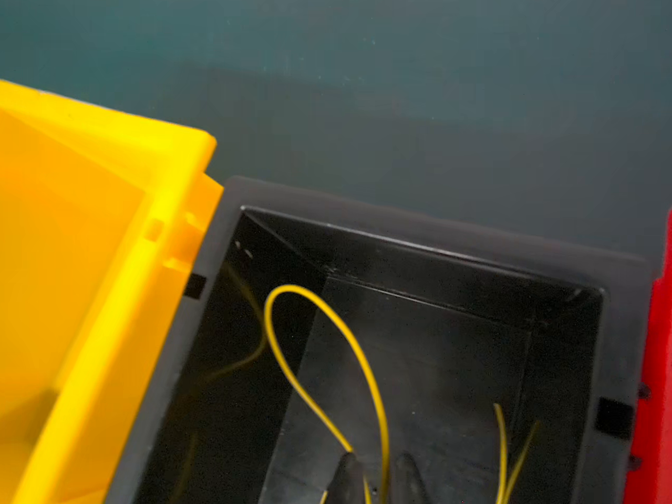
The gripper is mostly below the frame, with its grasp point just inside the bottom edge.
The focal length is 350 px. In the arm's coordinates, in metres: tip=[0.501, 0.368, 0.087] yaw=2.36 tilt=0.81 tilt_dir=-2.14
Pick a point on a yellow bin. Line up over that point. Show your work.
Yellow bin: at (20, 297)
Going straight down, the gripper lands at: (402, 447)
Gap right in the image ≈ -0.180 m
Gap up in the image ≈ 0.059 m
Image right, in the arm's axes = (cos(yaw), sin(yaw)) = (cos(2.36), sin(2.36)) = (-0.710, 0.704)
Image up, in the arm's axes = (-sin(yaw), cos(yaw)) = (-0.704, -0.710)
Move = gap right × image right + gap up × image up = -0.180 × (-0.710, 0.704) + 0.059 × (-0.704, -0.710) = (0.086, -0.169) m
Target = tip + move = (0.501, 0.368) + (0.086, -0.169) = (0.587, 0.199) m
Distance to move = √(0.086² + (-0.169)²) = 0.190 m
Already lined up (within 0.02 m)? 0.190 ≥ 0.02, so no
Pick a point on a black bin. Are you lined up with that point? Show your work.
Black bin: at (440, 321)
Going straight down, the gripper lands at: (402, 447)
Gap right in the image ≈ 0.018 m
Gap up in the image ≈ 0.050 m
Image right, in the arm's axes = (cos(yaw), sin(yaw)) = (cos(2.36), sin(2.36)) = (-0.710, 0.704)
Image up, in the arm's axes = (-sin(yaw), cos(yaw)) = (-0.704, -0.710)
Move = gap right × image right + gap up × image up = 0.018 × (-0.710, 0.704) + 0.050 × (-0.704, -0.710) = (-0.048, -0.023) m
Target = tip + move = (0.501, 0.368) + (-0.048, -0.023) = (0.453, 0.345) m
Distance to move = √((-0.048)² + (-0.023)²) = 0.053 m
Lined up (within 0.02 m)? 0.053 ≥ 0.02, so no
